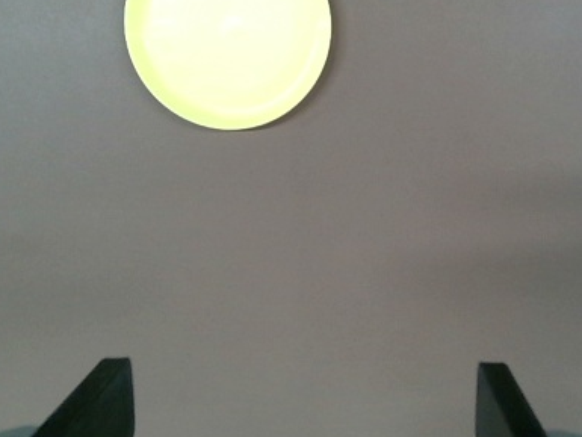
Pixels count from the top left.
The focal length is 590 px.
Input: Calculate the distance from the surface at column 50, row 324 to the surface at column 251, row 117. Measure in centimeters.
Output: 29.7 centimetres.
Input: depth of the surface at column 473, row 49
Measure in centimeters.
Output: 51.4 centimetres.
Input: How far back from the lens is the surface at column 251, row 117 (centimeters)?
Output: 53.8 centimetres.
